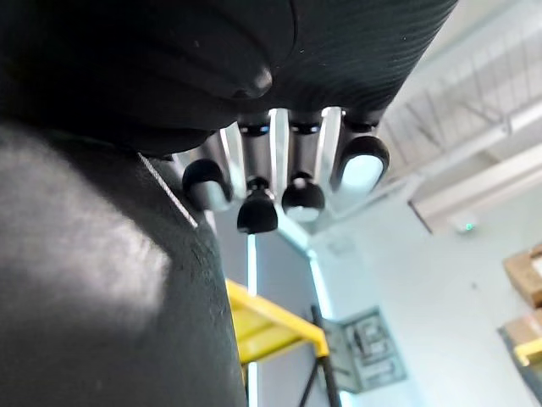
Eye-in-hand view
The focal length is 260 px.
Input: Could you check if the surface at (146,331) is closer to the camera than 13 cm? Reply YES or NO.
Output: YES
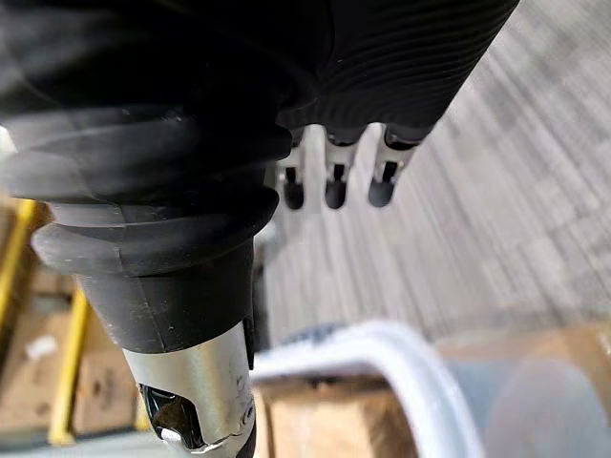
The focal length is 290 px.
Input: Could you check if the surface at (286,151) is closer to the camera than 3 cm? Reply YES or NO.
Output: NO
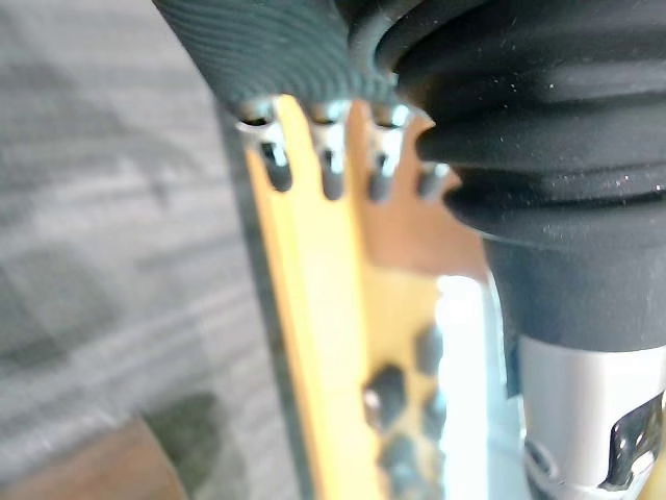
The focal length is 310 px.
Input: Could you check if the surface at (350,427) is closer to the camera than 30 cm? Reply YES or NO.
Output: NO
